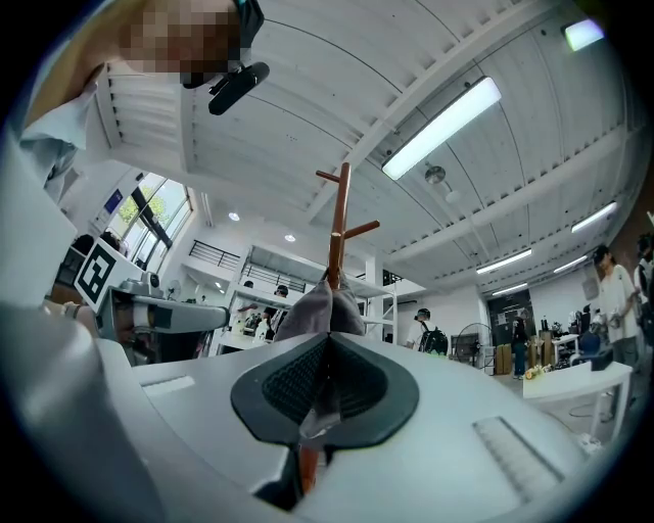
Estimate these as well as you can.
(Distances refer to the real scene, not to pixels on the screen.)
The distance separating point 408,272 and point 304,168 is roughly 3.20 metres.
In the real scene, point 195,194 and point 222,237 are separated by 2.51 metres, point to point.
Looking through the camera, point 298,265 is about 1.63 metres away.
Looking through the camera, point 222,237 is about 6.81 metres away.
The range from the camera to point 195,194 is 4.82 metres.
